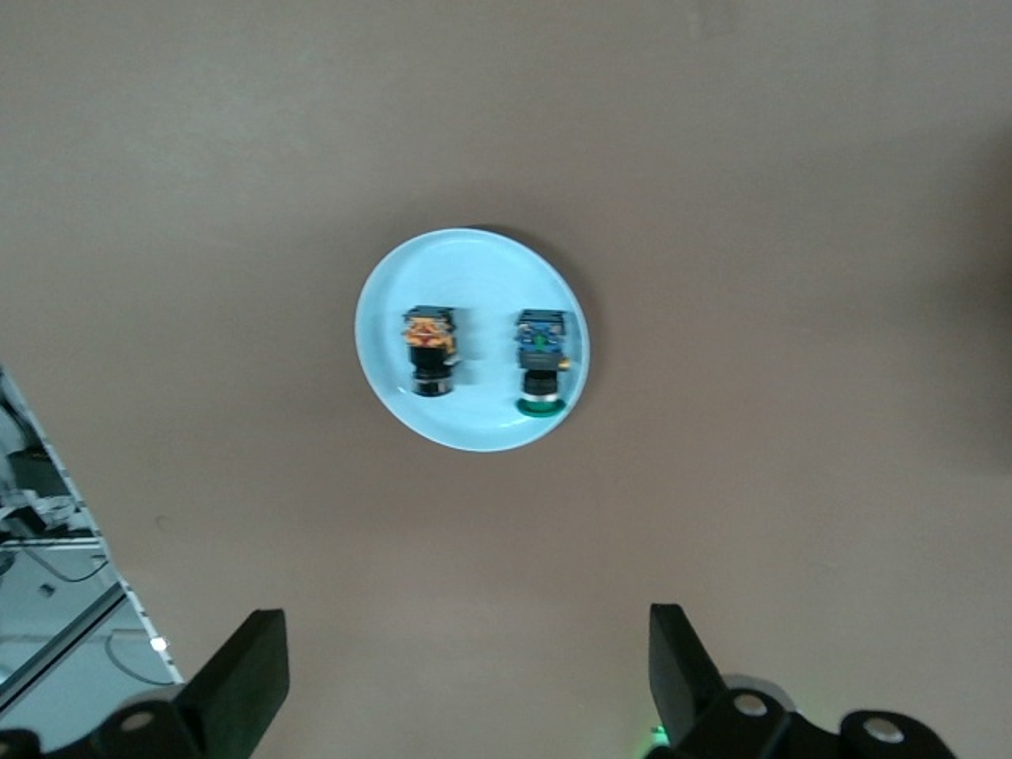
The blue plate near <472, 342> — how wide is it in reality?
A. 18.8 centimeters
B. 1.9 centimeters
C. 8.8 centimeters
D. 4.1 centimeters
A
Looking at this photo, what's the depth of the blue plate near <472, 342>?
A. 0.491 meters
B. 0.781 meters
A
